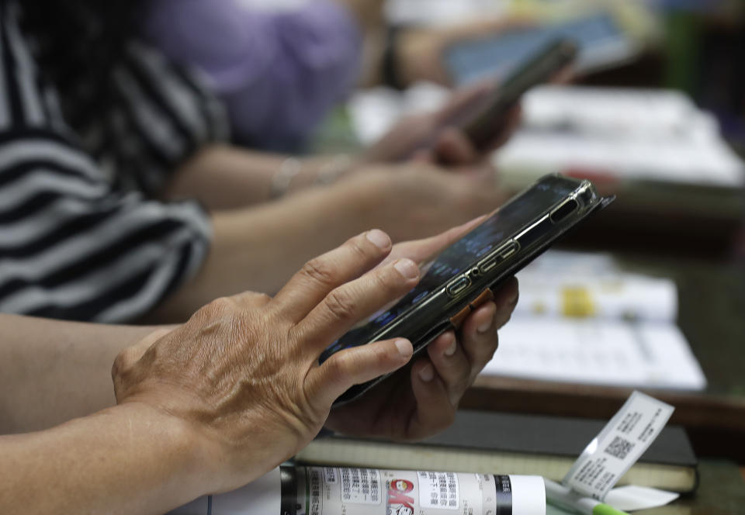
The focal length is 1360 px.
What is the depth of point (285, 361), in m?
0.592
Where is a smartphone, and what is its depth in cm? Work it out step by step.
Location: (477, 267)
Edge pixels: (335, 402), (589, 181)
Size in pixels = sqrt((589 - 335)**2 + (402 - 181)**2) = 337 px
Physical size ~ 15.0 cm
Depth = focal length * physical size / size in pixels = 1360 * 15.0 / 337 = 60.5 cm
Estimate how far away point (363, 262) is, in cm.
61.3
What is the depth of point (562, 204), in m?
0.606
